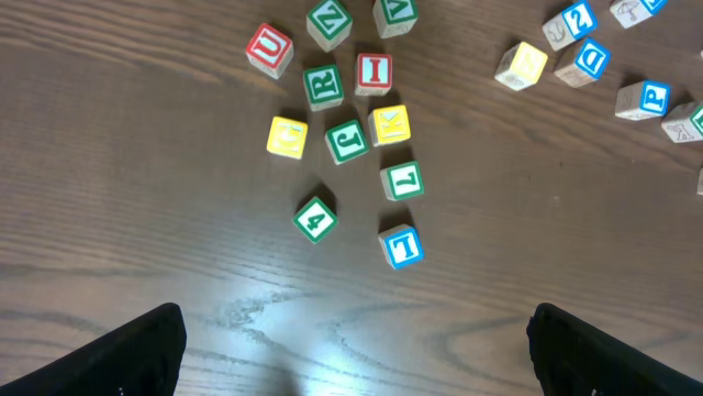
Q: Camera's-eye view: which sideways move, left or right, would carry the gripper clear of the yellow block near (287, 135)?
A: right
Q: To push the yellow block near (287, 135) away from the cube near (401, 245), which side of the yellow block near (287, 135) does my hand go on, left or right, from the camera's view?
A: right
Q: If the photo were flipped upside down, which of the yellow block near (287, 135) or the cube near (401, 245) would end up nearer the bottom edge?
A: the yellow block
